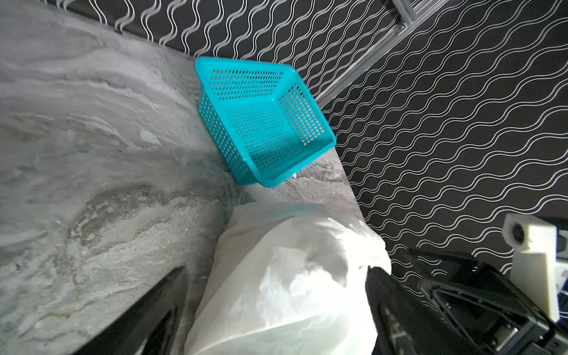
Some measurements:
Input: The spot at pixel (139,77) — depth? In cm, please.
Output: around 38.1 cm
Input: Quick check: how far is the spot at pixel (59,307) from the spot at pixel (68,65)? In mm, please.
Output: around 324 mm
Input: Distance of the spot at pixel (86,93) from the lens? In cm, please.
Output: around 31.4 cm
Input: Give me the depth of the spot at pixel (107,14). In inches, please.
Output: around 15.0 in
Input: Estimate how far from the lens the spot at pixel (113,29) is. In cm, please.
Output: around 38.6 cm
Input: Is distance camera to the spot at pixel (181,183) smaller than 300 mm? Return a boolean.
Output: false
